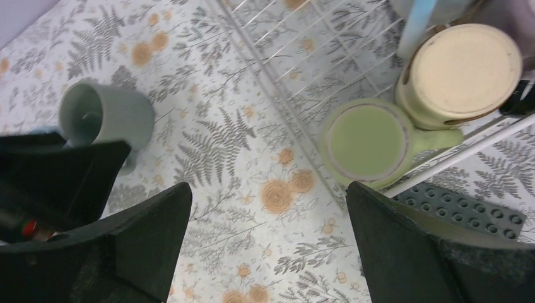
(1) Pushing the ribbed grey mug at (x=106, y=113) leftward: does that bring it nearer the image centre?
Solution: no
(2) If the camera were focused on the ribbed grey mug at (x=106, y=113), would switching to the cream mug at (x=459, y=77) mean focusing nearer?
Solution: yes
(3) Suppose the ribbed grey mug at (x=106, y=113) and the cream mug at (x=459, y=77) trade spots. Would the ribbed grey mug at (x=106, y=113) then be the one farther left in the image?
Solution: no
